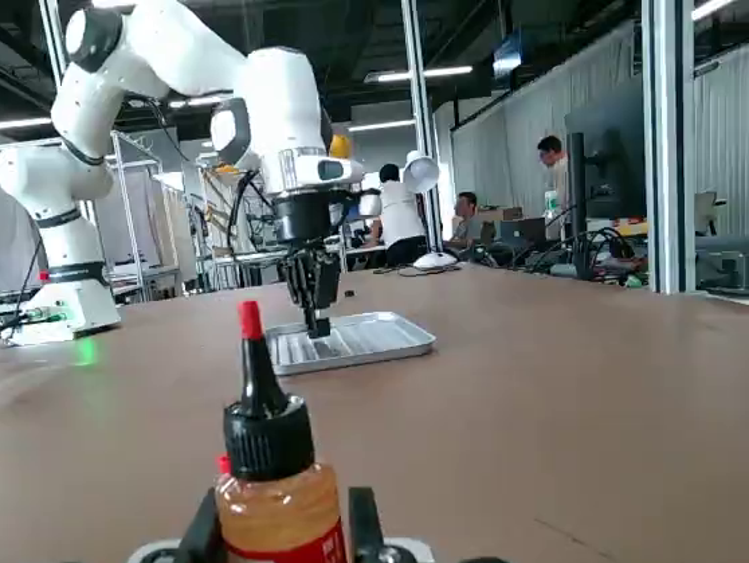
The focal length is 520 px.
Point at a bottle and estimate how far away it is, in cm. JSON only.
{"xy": [279, 507], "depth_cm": 12.2}
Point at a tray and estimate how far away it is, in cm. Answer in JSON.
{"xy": [363, 339], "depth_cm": 67.4}
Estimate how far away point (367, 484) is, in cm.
29.8
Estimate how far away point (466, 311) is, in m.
0.801
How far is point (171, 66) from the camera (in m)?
0.737
